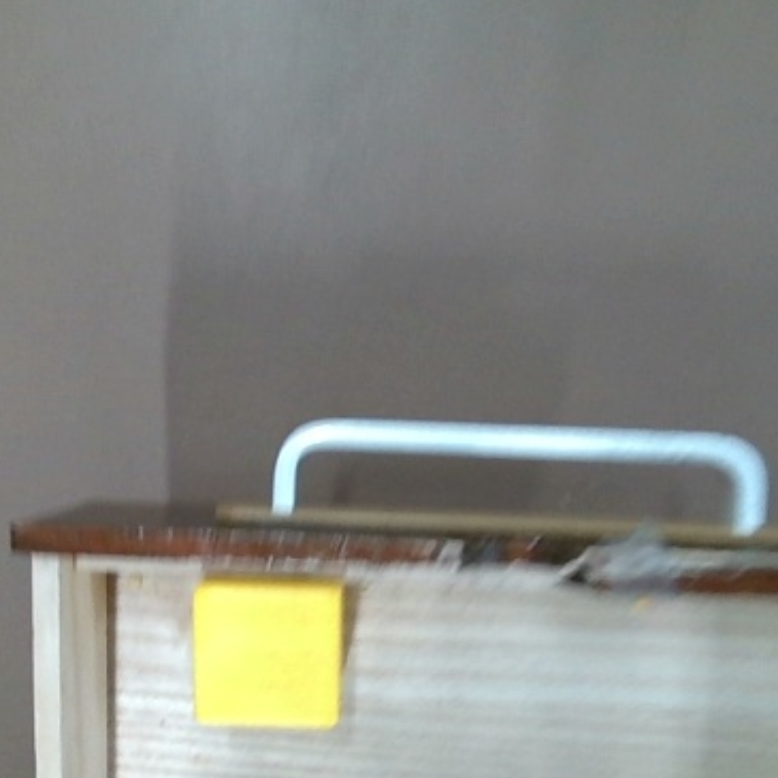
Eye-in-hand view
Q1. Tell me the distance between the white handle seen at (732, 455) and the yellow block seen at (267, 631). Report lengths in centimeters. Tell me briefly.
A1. It's about 16.8 cm.

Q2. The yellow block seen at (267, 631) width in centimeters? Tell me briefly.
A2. Best guess: 5.0 cm.

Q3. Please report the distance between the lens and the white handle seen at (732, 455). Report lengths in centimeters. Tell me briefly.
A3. It's roughly 27.7 cm from the lens.

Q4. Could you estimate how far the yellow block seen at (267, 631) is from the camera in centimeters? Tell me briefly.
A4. Approximately 27.7 cm.

